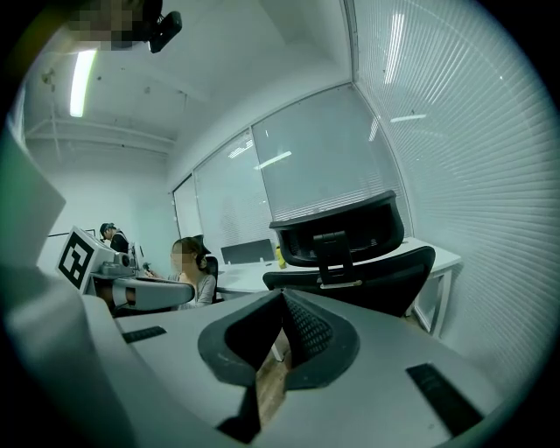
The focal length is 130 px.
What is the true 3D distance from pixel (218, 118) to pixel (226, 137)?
0.48 m.
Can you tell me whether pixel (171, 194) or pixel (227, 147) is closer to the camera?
Pixel (227, 147).
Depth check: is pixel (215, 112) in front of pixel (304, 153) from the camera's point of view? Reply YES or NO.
NO.
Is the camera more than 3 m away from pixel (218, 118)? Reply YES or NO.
NO.
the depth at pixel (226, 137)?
1.54 m.
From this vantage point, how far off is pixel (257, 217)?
1.43 m.
